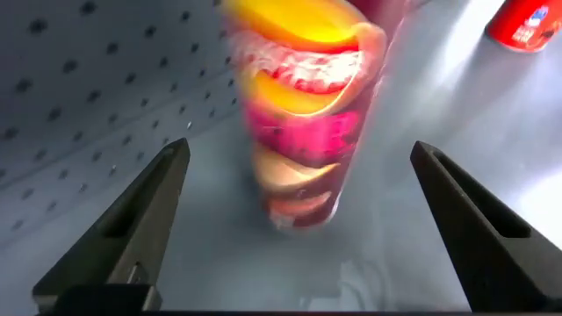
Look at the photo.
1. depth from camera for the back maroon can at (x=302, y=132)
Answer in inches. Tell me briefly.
The back maroon can at (x=302, y=132) appears at a camera distance of 4.6 inches.
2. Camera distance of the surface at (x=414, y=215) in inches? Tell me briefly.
The distance from the camera to the surface at (x=414, y=215) is 9.0 inches.
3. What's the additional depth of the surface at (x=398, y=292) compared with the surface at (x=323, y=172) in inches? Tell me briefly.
Measured from the camera, the surface at (x=398, y=292) sits behind the surface at (x=323, y=172) by 2.1 inches.
